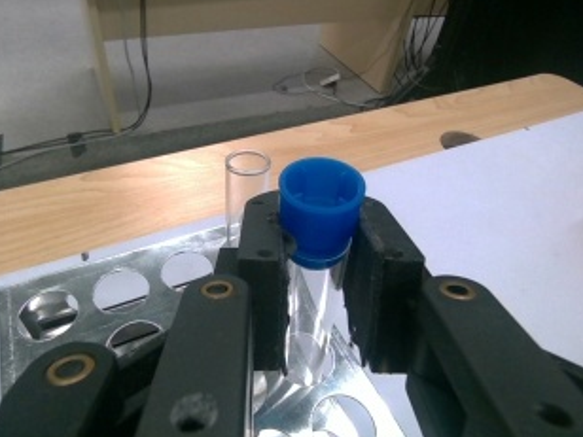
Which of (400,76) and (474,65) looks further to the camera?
(400,76)

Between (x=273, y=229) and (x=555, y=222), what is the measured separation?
0.966 feet

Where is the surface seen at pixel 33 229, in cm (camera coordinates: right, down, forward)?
(-17.8, 0.8, 27.2)

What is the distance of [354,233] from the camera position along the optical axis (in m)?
0.09

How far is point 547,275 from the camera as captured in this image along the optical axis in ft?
0.89

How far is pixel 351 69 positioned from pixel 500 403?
2113 mm

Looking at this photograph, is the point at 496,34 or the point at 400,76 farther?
the point at 400,76

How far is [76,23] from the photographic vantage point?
2.15 meters

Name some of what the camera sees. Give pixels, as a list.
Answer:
- uncapped clear tube [247, 184]
- blue cap [322, 197]
- metal rack [46, 311]

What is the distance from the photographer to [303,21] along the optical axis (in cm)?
153.2

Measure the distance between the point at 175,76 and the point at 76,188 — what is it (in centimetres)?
166.5

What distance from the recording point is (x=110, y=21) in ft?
4.01

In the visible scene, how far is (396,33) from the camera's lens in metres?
1.69

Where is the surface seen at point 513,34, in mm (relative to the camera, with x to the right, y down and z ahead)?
(661, -548, 1259)

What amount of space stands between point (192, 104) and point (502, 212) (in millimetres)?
1524

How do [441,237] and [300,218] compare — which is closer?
[300,218]

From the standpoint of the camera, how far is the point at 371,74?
1.88 meters

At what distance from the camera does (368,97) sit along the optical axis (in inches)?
72.45
